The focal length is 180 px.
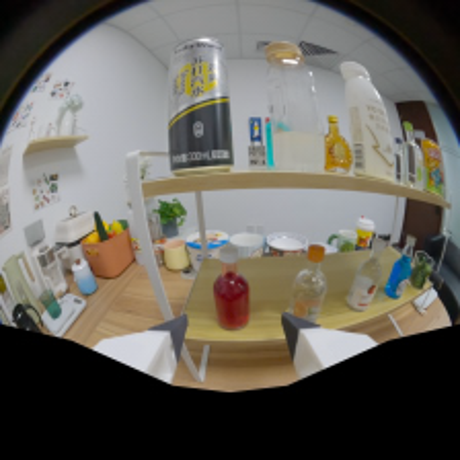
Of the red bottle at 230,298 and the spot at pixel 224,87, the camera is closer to the spot at pixel 224,87.
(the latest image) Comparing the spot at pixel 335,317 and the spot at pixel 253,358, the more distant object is the spot at pixel 253,358.
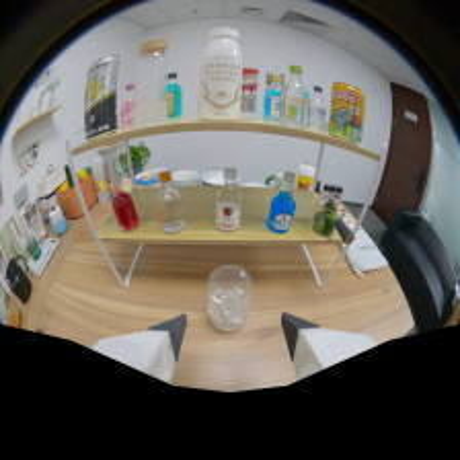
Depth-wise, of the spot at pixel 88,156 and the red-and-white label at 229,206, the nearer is the red-and-white label at 229,206.
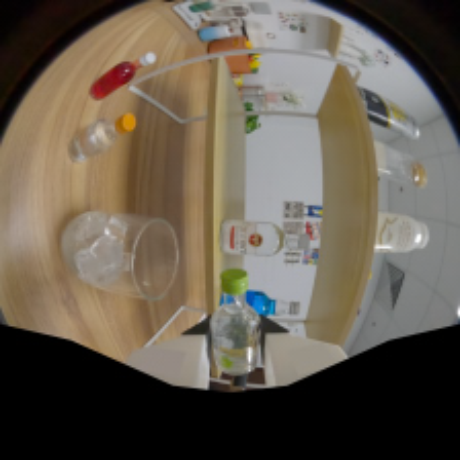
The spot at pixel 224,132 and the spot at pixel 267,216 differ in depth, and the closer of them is the spot at pixel 224,132.
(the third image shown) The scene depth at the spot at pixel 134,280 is 99 millimeters.
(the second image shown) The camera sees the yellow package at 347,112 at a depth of 155 millimeters.
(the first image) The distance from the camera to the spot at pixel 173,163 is 129 millimeters.
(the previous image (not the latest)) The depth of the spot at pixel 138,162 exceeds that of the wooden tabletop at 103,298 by 934 millimeters.
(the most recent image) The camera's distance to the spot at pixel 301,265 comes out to 1953 millimeters.
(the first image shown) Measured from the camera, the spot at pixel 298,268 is 303 millimeters away.
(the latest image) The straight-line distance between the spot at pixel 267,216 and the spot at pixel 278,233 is 1805 millimeters.
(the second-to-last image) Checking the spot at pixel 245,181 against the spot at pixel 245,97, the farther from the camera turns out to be the spot at pixel 245,181.
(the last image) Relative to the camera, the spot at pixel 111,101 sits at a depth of 159 millimeters.
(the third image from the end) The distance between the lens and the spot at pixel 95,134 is 725 millimeters.
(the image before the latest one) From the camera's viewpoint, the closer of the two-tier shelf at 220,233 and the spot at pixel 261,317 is the two-tier shelf at 220,233.
